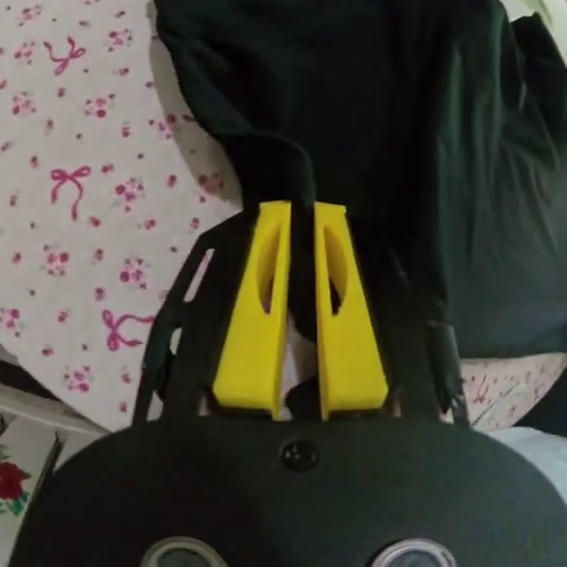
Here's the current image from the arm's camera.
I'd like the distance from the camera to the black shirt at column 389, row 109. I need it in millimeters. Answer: approx. 198 millimeters
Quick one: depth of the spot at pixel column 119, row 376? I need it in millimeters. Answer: approx. 172 millimeters
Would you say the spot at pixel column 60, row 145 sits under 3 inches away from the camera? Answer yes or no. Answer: no
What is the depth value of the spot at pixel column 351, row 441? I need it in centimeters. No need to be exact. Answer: approx. 5 centimeters
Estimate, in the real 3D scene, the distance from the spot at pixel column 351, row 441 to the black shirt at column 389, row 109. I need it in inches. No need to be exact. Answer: approx. 9 inches
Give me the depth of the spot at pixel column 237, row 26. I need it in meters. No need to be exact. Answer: approx. 0.17 meters
